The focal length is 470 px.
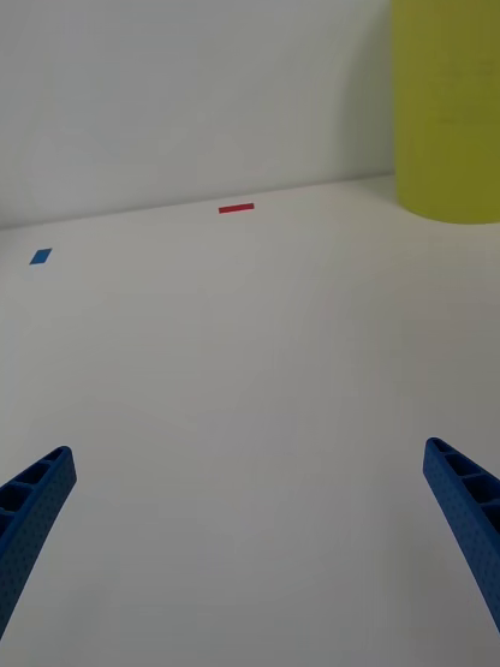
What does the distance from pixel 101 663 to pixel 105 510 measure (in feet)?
0.253

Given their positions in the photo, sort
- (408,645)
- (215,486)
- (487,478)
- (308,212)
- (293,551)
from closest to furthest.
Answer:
(487,478)
(408,645)
(293,551)
(215,486)
(308,212)

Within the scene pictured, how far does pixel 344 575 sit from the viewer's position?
228 millimetres

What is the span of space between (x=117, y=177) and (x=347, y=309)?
14.53 inches

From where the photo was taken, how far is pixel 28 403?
1.149ft

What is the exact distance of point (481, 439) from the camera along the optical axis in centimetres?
28.0

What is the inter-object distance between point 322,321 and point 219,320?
88mm

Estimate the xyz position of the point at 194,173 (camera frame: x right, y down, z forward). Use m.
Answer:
(-0.072, -0.207, 0.605)

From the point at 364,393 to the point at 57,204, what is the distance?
0.491 meters

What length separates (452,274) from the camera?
16.58 inches

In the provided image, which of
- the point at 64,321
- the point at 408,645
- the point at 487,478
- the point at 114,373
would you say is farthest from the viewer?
the point at 64,321

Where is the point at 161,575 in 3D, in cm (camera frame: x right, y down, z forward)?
(-4.4, 12.1, 23.8)

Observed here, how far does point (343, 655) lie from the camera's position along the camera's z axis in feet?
0.664

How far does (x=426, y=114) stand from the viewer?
0.444 meters

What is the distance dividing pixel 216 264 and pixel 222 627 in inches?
13.24

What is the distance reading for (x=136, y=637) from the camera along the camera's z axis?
21.8 centimetres

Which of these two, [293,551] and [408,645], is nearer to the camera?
[408,645]

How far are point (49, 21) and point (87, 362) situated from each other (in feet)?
1.269

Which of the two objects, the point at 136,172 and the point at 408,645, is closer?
the point at 408,645

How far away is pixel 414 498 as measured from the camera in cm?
25.6

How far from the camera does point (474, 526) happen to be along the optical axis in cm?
11.7

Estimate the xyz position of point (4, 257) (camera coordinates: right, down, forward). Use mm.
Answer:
(-290, -90, 554)
